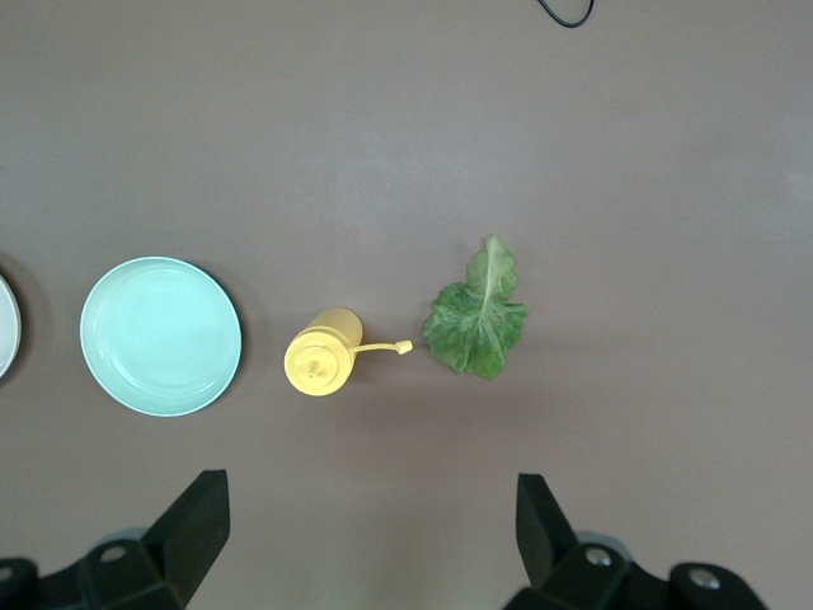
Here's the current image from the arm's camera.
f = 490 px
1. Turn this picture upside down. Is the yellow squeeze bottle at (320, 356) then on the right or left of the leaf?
Right
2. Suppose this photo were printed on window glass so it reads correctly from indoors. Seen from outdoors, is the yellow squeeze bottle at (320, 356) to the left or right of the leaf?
Right
